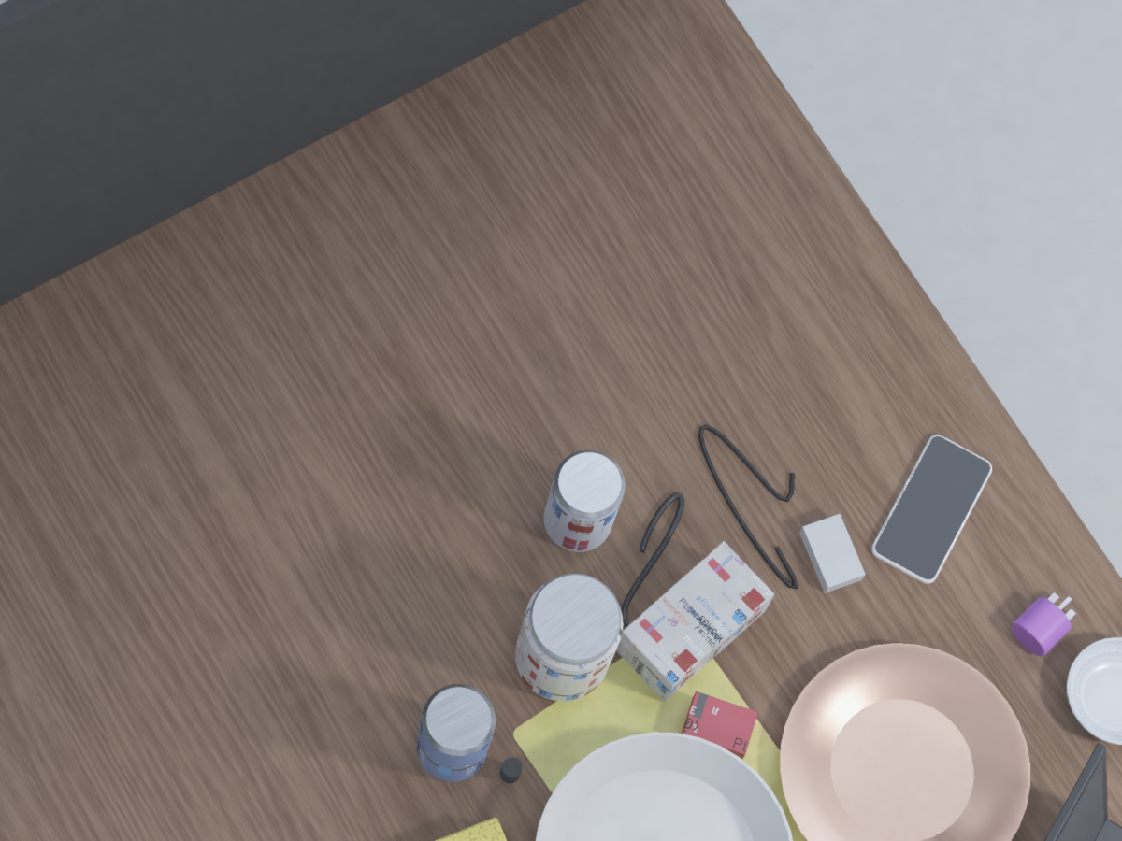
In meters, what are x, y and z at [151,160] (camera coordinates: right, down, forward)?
(-0.381, -0.242, 2.703)

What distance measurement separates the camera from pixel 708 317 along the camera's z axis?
2867mm

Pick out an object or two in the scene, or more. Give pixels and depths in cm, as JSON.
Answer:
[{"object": "plate", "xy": [904, 751], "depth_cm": 273.8}, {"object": "charger", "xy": [1042, 624], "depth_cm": 275.5}]

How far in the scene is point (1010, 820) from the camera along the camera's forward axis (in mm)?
2712

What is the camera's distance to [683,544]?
9.151 ft

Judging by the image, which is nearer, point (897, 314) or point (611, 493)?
point (611, 493)

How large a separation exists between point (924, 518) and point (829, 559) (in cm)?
10.8

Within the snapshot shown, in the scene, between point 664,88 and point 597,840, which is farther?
point 664,88

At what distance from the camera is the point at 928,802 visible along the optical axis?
272.4 cm

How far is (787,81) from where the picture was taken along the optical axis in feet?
11.915

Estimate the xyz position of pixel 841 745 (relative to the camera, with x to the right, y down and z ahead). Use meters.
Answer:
(0.265, 0.306, 2.735)

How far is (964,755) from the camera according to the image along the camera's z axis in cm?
274.2

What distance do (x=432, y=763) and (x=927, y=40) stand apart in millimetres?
1416

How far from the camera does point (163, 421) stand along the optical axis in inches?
109.57

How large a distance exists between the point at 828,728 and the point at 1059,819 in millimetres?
275

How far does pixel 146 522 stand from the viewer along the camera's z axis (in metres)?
2.750

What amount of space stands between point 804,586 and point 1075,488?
0.807 meters

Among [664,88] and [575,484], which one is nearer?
[575,484]
